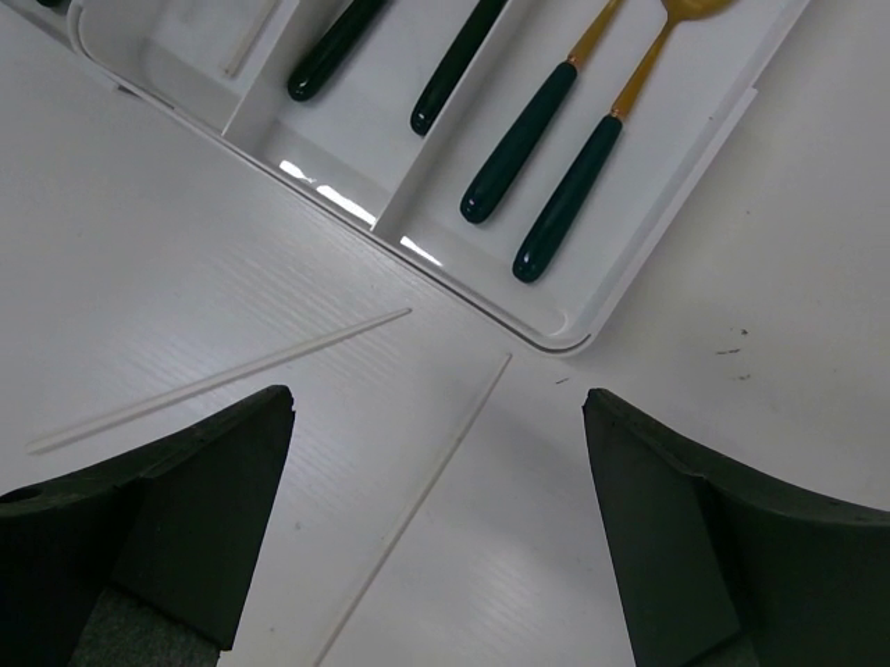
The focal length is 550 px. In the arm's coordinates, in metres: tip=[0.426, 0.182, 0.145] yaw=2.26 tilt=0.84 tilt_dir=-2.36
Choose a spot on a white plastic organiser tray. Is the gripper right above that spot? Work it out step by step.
White plastic organiser tray: at (348, 149)
Spot straight below the gripper: (473, 358)
Error right in the image ~ -0.061 m
Error up in the image ~ 0.102 m
Image right, in the arm's axes = (cos(yaw), sin(yaw)) = (cos(2.26), sin(2.26)) = (-0.636, 0.772)
Image up, in the arm's axes = (-sin(yaw), cos(yaw)) = (-0.772, -0.636)
Move = error right * image right + error up * image up = -0.061 * (-0.636, 0.772) + 0.102 * (-0.772, -0.636) = (-0.040, -0.112) m
Target = tip + move = (0.426, 0.182) + (-0.040, -0.112) = (0.386, 0.070) m
Distance to move = sqrt((-0.040)**2 + (-0.112)**2) = 0.119 m
Lined up (within 0.02 m)? 0.119 >= 0.02, so no
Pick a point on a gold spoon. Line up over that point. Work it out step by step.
Gold spoon: at (554, 223)
Spot straight below the gripper: (473, 358)
Error right in the image ~ 0.038 m
Error up in the image ~ 0.063 m
Image right, in the arm's axes = (cos(yaw), sin(yaw)) = (cos(2.26), sin(2.26)) = (-0.636, 0.772)
Image up, in the arm's axes = (-sin(yaw), cos(yaw)) = (-0.772, -0.636)
Move = error right * image right + error up * image up = 0.038 * (-0.636, 0.772) + 0.063 * (-0.772, -0.636) = (-0.073, -0.011) m
Target = tip + move = (0.426, 0.182) + (-0.073, -0.011) = (0.353, 0.171) m
Distance to move = sqrt((-0.073)**2 + (-0.011)**2) = 0.074 m
Lined up before moving (within 0.02 m)? 0.074 >= 0.02, so no
